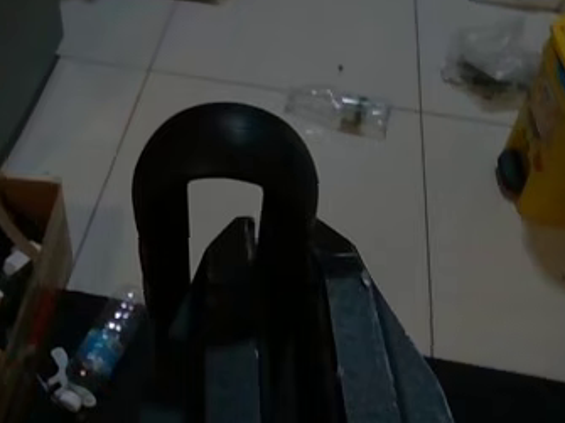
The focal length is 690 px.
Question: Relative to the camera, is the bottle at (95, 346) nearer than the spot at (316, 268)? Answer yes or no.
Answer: No

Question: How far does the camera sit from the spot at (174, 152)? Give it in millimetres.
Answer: 88 mm

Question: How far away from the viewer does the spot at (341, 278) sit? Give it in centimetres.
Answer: 8.5 cm

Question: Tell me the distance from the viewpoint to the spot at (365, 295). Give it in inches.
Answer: 3.3 in

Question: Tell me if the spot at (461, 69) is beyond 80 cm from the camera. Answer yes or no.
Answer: Yes

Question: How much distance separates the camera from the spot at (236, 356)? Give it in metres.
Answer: 0.076 m

